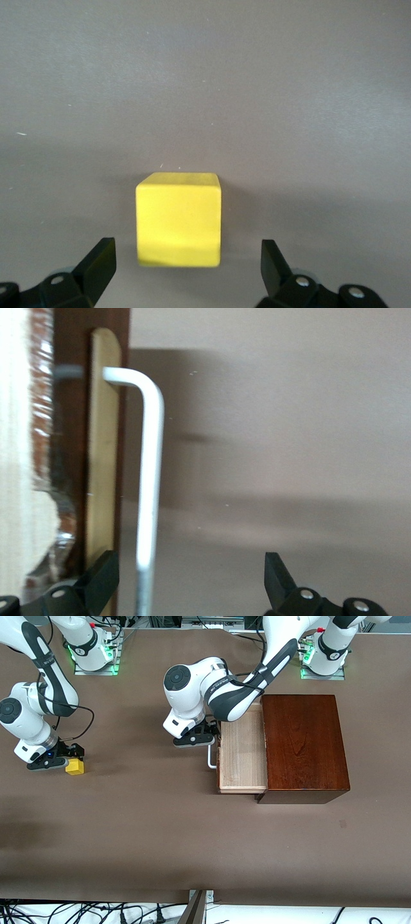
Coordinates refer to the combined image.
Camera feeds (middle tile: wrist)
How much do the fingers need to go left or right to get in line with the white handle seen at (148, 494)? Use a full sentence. The left-right offset of the white handle seen at (148, 494) with respect to the end effector is 2.3 cm to the left.
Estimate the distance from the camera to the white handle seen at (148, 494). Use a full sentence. Measured from the camera, the white handle seen at (148, 494) is 14.1 cm away.
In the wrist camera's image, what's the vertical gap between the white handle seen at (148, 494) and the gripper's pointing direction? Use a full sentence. In the gripper frame, the vertical correction needed to align with the white handle seen at (148, 494) is 4.7 cm up.
